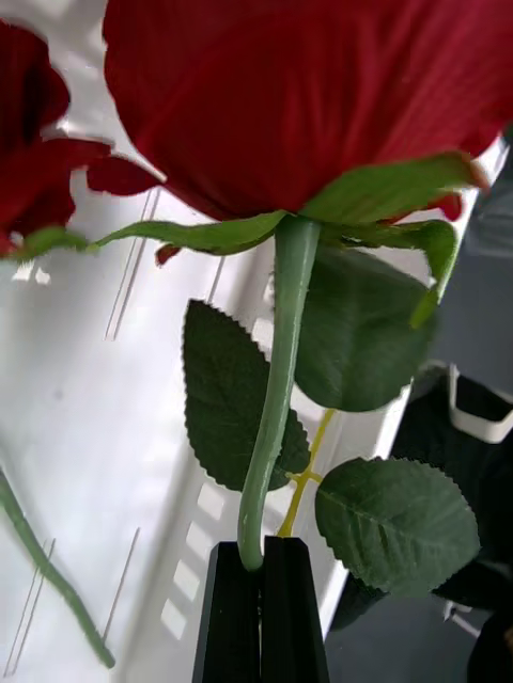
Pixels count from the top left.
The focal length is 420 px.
Input: The spot at pixel 106,412 or the spot at pixel 154,555, farther from camera?
Output: The spot at pixel 154,555.
Input: Between the spot at pixel 155,382 and the spot at pixel 25,481, what's closest to the camera?
Output: The spot at pixel 25,481.
Input: Is the spot at pixel 111,449 at less than 3 in from the camera? Reply YES or NO.
Output: NO.
Input: Please verify whether the lens is less than 5.5 in from the spot at pixel 55,322. Reply YES or NO.
Output: NO.
